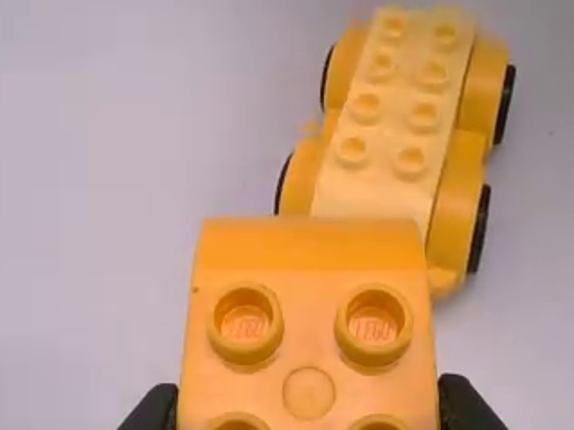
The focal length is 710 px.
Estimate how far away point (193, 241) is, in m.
0.233
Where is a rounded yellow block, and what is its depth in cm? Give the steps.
Location: (308, 396)
Opposite edges: (179, 403), (438, 403)
Size in pixels = 438 - 179 = 259 px
Actual size ≈ 3.2 cm
Distance = focal length · actual size / size in pixels = 710 · 3.2 / 259 = 8.8 cm
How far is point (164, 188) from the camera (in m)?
0.247
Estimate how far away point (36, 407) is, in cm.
20.7
